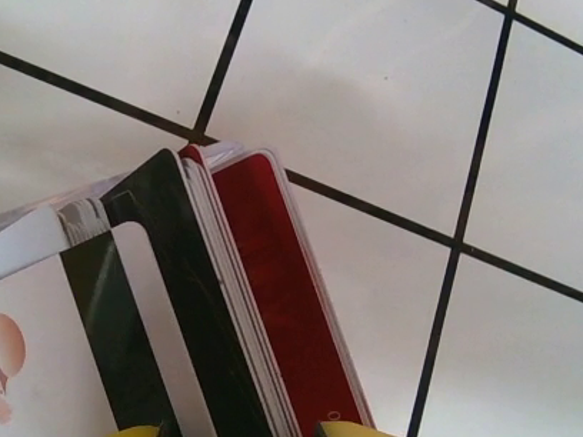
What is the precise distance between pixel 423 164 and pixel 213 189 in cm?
12.8

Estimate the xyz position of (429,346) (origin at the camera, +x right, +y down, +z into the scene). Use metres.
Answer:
(0.047, 0.044, 0.197)

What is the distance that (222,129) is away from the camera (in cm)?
18.6

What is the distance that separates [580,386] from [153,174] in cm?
18.9

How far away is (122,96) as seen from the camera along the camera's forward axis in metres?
0.176

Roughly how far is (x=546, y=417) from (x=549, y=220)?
0.238ft

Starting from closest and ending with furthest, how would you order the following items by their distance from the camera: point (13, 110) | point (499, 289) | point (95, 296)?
point (95, 296) → point (13, 110) → point (499, 289)

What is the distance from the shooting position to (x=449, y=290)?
20.4 cm

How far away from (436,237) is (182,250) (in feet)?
0.436

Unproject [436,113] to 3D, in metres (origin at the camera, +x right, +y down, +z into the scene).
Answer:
(0.053, -0.038, 0.217)

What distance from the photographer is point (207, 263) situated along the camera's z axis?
0.091 metres

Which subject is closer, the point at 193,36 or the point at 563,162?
the point at 193,36

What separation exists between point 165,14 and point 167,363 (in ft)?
0.441

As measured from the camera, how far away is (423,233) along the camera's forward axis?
8.07 inches

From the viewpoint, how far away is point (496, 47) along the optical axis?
0.233 m

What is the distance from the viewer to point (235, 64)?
0.192 meters

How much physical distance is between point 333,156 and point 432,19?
7.2cm

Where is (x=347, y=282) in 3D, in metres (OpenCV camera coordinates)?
(0.018, 0.021, 0.191)

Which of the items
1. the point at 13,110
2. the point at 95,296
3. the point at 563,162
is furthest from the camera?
the point at 563,162

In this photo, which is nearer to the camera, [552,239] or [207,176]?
[207,176]

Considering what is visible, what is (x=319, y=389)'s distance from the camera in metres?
0.106

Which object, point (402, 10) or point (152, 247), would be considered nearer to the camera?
point (152, 247)

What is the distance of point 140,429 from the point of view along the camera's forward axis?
0.082 meters
